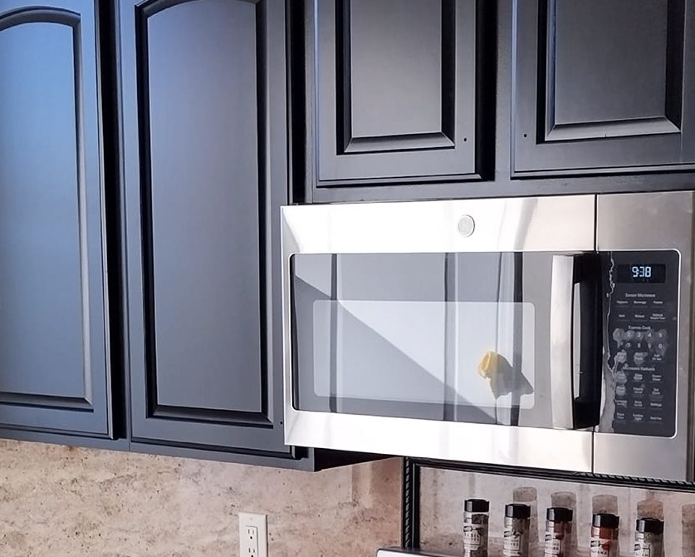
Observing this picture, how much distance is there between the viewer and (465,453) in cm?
171

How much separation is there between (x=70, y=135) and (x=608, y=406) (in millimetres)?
1157

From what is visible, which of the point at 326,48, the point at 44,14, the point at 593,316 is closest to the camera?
the point at 593,316

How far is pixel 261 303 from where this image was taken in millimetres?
1972

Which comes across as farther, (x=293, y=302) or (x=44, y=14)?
(x=44, y=14)

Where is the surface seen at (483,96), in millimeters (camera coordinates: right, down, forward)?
(195, -259, 1727)

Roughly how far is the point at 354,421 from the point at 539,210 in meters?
0.45

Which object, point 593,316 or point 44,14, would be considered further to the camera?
point 44,14

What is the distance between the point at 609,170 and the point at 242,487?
1.14 m

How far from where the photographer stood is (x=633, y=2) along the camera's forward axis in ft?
5.17

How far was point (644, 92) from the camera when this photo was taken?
1.57 metres

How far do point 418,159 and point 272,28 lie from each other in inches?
13.8

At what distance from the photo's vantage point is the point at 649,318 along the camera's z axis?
1.54 metres

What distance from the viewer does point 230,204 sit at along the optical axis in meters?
2.00

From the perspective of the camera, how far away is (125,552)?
2629 millimetres

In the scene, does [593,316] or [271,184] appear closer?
[593,316]

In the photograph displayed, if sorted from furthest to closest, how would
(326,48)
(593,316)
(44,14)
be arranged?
(44,14) → (326,48) → (593,316)

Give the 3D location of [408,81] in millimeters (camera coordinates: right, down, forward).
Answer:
(91, -290, 1786)

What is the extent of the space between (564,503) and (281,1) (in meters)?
0.94

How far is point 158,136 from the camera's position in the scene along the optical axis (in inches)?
82.7

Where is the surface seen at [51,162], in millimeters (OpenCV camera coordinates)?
(-550, -215, 2266)

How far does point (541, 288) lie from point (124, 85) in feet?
2.97

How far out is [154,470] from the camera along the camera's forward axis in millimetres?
2575
